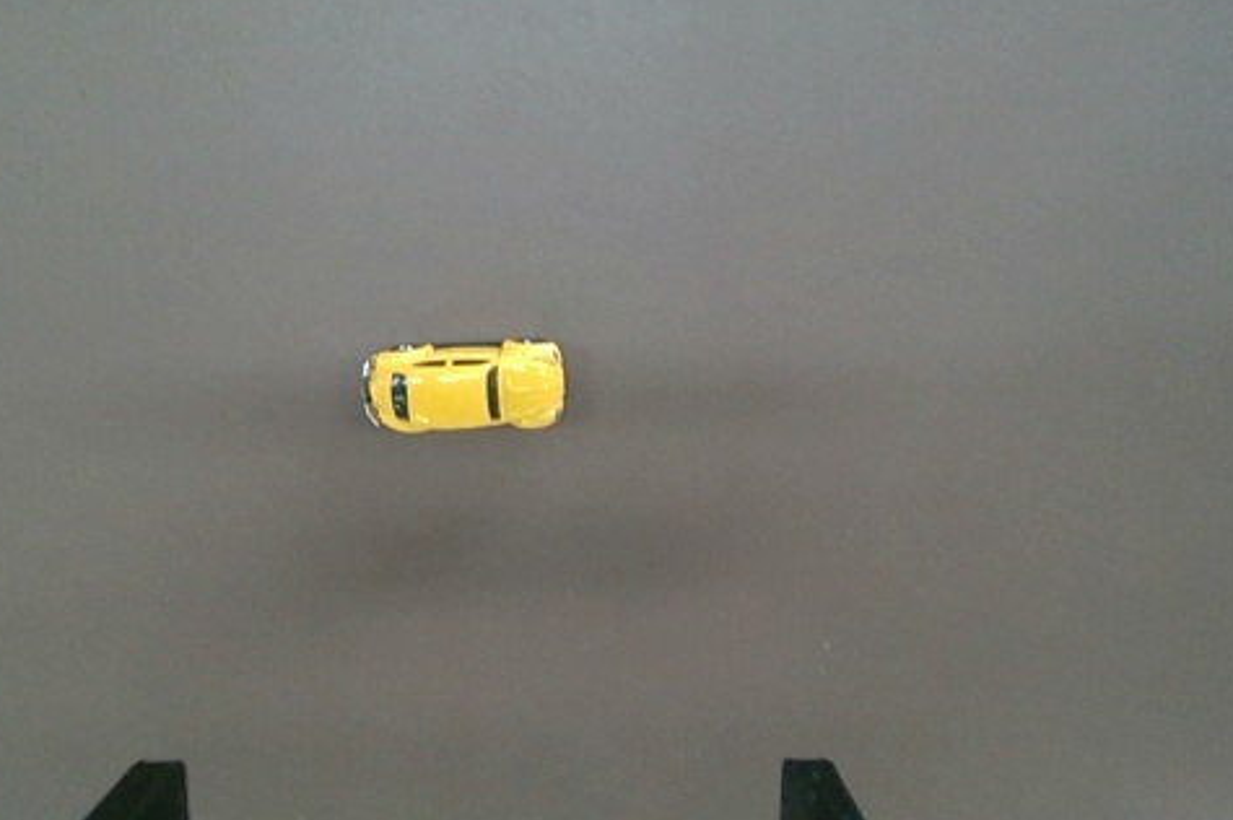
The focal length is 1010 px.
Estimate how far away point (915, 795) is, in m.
0.632
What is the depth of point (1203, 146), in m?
0.538
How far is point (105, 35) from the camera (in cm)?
51.9
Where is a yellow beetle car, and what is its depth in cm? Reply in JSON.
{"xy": [458, 385], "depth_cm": 53.4}
